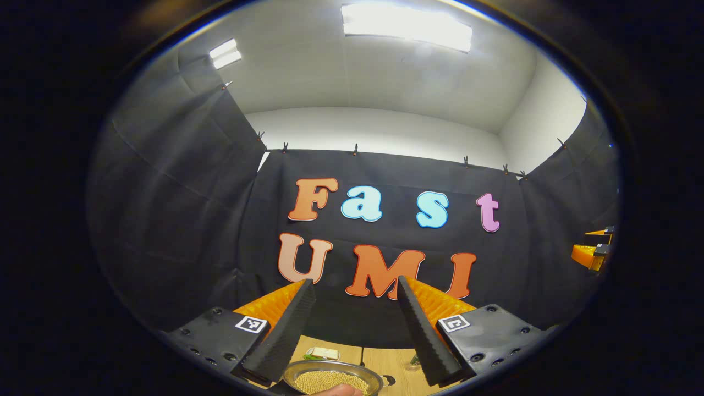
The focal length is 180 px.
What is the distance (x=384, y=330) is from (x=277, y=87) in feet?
10.203

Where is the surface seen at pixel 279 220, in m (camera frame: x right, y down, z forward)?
(-0.395, 0.135, 0.905)

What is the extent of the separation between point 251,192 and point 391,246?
2.857 ft

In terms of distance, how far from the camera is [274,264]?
820mm

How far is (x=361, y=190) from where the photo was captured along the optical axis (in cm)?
89.9

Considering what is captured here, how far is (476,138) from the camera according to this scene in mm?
1743

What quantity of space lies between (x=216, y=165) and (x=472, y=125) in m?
2.946

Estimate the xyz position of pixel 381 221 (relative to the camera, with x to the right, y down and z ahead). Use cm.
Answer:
(13.9, 12.0, 80.4)

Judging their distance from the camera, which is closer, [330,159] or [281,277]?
[281,277]

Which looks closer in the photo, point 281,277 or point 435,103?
point 281,277

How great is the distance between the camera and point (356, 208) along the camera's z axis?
0.859 meters

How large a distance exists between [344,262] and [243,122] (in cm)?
106.1

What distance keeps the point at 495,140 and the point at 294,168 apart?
98.79 inches

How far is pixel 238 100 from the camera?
2.050 meters

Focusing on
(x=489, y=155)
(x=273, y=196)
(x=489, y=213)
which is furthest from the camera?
(x=489, y=155)

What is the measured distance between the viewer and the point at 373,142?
1906 mm

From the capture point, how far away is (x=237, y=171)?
84.9cm

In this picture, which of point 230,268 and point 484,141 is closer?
point 230,268

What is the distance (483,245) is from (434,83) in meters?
2.170

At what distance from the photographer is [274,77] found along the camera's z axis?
1.697m

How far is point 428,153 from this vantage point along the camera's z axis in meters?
1.746

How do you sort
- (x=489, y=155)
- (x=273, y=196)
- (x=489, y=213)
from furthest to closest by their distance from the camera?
(x=489, y=155)
(x=273, y=196)
(x=489, y=213)

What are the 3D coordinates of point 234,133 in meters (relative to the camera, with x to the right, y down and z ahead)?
(-0.662, -0.421, 0.765)
